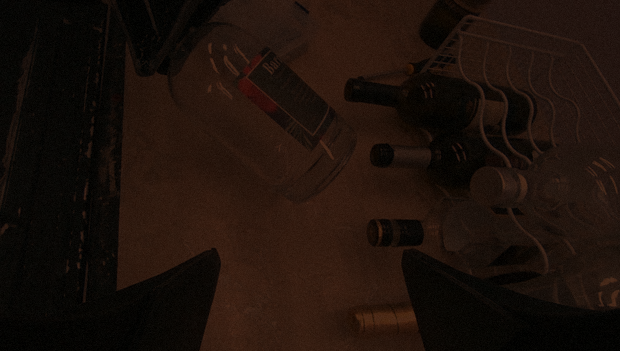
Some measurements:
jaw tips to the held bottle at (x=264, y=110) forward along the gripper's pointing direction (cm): 14
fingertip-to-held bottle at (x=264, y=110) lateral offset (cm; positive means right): -4
